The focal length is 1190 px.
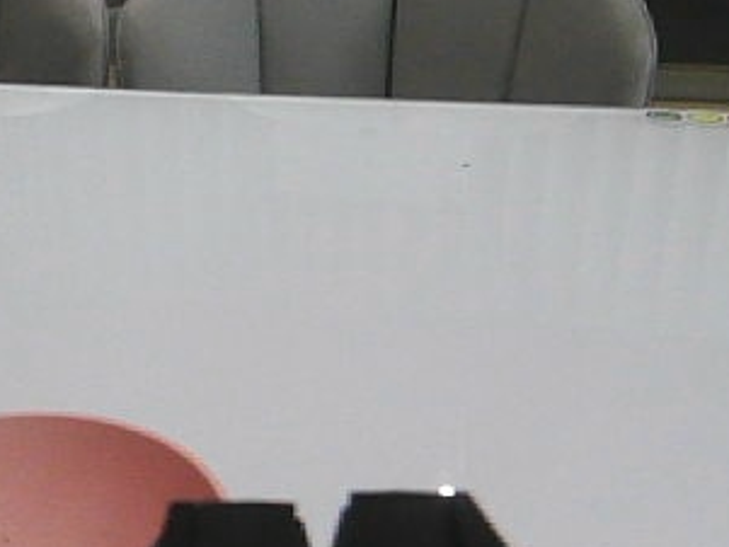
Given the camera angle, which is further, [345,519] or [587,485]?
[587,485]

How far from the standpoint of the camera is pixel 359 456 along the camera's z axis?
464 millimetres

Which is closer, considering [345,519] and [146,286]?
[345,519]

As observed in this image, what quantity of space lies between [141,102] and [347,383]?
0.413 meters

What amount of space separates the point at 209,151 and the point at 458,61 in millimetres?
426

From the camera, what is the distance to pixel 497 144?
0.795m

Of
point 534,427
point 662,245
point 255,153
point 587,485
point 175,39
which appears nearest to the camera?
point 587,485

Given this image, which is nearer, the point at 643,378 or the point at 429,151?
the point at 643,378

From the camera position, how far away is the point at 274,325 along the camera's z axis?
0.559 m

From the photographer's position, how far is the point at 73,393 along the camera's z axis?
1.633 ft

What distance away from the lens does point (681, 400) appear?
512mm

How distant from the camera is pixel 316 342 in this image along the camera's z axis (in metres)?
0.546

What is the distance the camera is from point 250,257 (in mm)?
624

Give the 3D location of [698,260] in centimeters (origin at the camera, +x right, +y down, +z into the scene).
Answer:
(17.5, -0.7, 64.0)

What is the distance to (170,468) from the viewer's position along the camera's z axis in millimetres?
364

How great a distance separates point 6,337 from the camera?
0.538m

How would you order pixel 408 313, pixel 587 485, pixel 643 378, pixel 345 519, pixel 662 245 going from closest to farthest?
pixel 345 519, pixel 587 485, pixel 643 378, pixel 408 313, pixel 662 245

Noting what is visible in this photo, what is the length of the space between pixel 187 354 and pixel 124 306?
0.059 metres

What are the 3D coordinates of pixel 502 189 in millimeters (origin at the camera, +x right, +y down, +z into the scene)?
(83, -50, 724)

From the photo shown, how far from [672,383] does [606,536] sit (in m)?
0.118

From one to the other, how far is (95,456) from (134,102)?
52.2cm

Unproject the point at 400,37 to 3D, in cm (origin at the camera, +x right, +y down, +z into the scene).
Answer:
(3.5, -22.8, 115.5)

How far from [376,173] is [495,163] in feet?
0.255
